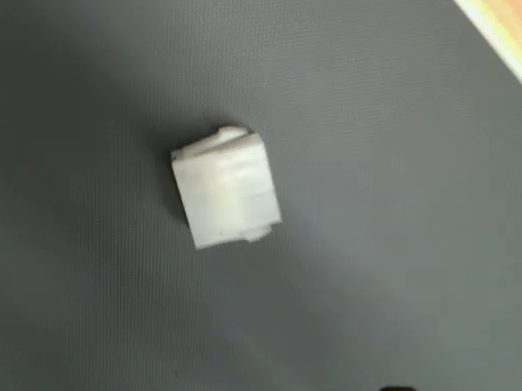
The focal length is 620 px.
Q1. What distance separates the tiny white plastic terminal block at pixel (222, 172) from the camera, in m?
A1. about 0.165 m

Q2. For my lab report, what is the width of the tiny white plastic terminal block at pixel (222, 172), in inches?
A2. about 1.0 in

